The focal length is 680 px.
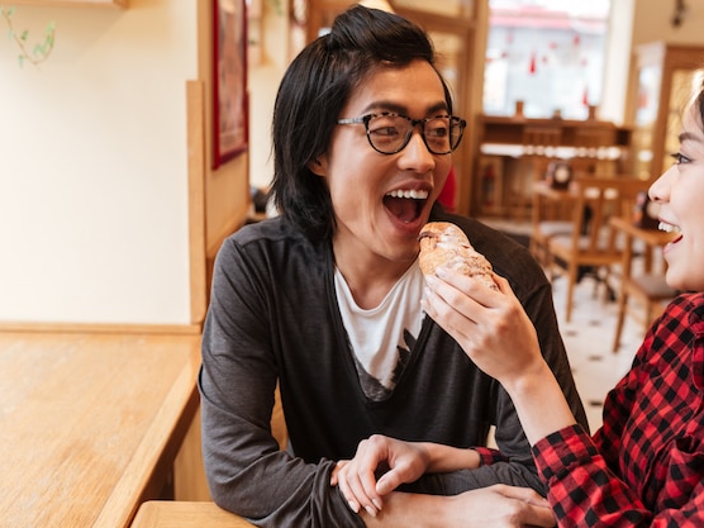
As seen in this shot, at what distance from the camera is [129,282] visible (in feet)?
6.81

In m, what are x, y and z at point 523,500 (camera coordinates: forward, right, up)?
(1.06, 0.27, -0.37)

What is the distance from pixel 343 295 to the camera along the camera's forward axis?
4.39ft

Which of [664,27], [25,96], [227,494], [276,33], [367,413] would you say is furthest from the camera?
[664,27]

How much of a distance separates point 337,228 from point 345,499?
544 millimetres

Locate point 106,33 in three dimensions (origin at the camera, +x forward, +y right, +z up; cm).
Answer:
(192, -69, 65)

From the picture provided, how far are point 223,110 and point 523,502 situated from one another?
5.64 feet

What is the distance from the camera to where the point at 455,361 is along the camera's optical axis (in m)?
1.29

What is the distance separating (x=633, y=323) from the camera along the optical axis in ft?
16.3

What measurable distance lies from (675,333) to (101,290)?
1613mm

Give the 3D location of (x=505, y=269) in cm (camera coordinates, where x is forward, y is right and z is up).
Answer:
(128, 29, -1)

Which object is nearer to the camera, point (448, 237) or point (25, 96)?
point (448, 237)

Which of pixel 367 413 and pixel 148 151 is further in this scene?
pixel 148 151

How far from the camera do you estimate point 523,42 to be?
977cm

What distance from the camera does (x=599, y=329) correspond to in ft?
15.7

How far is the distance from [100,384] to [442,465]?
92cm

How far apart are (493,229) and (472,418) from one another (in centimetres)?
38

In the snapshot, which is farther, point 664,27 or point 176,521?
point 664,27

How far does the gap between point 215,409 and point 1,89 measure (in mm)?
1277

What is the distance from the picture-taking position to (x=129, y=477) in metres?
1.25

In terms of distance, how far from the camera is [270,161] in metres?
1.51

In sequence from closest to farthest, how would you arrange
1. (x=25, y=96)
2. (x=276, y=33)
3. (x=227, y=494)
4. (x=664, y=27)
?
(x=227, y=494) → (x=25, y=96) → (x=276, y=33) → (x=664, y=27)

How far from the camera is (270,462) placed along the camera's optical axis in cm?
116
